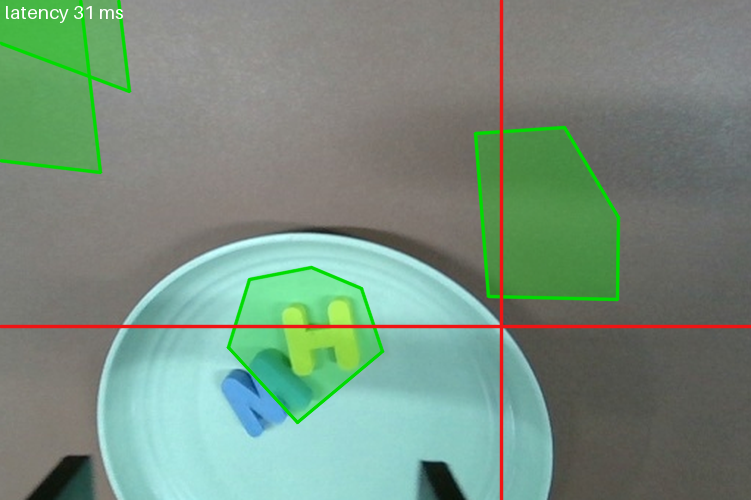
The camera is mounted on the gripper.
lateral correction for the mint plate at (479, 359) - right: 89 millimeters
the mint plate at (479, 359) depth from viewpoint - 239 millimeters
